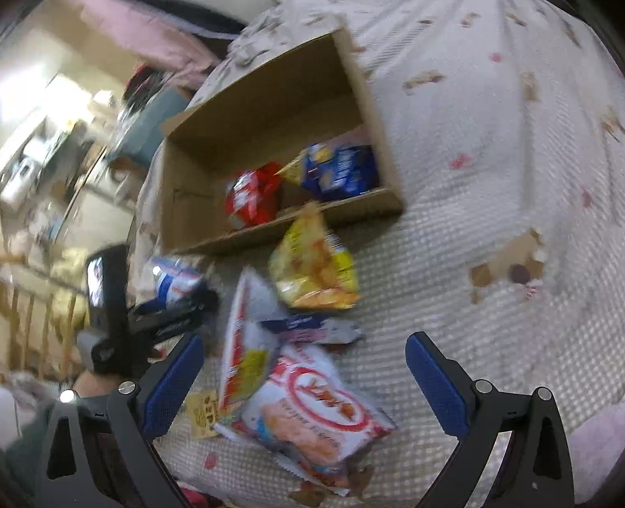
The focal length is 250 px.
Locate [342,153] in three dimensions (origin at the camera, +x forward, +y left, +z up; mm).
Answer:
(235, -31, 100)

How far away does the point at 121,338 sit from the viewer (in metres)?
0.156

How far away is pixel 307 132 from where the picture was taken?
0.990 ft

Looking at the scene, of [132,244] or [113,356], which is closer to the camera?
[113,356]

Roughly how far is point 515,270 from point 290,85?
0.300 meters

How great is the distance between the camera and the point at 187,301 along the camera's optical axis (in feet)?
0.766

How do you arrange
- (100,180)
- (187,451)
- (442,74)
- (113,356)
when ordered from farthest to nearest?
(100,180)
(442,74)
(187,451)
(113,356)

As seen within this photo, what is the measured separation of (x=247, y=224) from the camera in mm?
267

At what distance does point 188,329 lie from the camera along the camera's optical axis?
212mm

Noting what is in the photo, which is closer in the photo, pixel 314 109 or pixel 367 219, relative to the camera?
pixel 367 219

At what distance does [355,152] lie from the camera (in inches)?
9.23

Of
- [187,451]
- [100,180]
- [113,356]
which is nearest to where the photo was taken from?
[113,356]

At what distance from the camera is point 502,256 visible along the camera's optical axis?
0.505 feet

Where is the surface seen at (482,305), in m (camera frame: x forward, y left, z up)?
(0.155, -0.129, -0.037)

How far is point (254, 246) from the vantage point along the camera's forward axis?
300mm

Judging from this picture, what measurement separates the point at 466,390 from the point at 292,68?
1.010 feet

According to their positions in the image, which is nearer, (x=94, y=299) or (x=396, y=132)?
(x=94, y=299)

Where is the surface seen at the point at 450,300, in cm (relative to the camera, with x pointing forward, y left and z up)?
(17.3, -10.9, -3.5)

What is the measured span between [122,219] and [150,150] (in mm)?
2350

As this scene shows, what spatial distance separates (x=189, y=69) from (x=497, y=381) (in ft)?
4.069

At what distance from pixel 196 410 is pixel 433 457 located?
27.0 centimetres

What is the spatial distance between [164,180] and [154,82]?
2.766 ft

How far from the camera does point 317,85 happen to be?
0.257 meters
